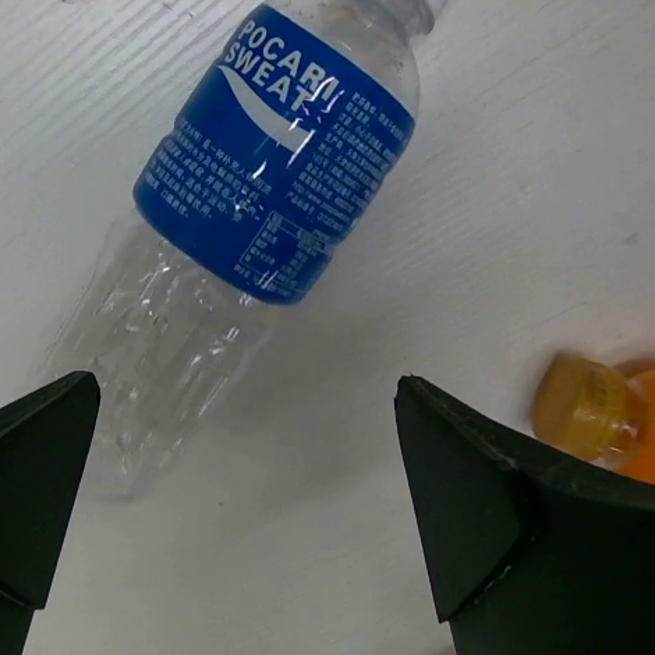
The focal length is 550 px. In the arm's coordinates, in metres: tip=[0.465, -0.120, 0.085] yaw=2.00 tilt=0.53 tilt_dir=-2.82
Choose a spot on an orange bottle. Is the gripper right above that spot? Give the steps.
Orange bottle: at (647, 425)
Going straight down, the gripper lands at: (241, 303)
Gap right in the picture ≈ 0.152 m
Gap up in the picture ≈ -0.040 m
Picture right, in the arm's axes = (cos(yaw), sin(yaw)) = (cos(2.00), sin(2.00)) = (-0.416, 0.909)
Picture up, in the arm's axes = (-sin(yaw), cos(yaw)) = (-0.909, -0.416)
Move = gap right * picture right + gap up * picture up = 0.152 * (-0.416, 0.909) + (-0.040) * (-0.909, -0.416) = (-0.027, 0.155) m
Target = tip + move = (0.465, -0.120) + (-0.027, 0.155) = (0.438, 0.035) m
Length of the move = sqrt((-0.027)^2 + 0.155^2) = 0.157 m
Lined up (within 0.02 m)? 0.157 >= 0.02, so no
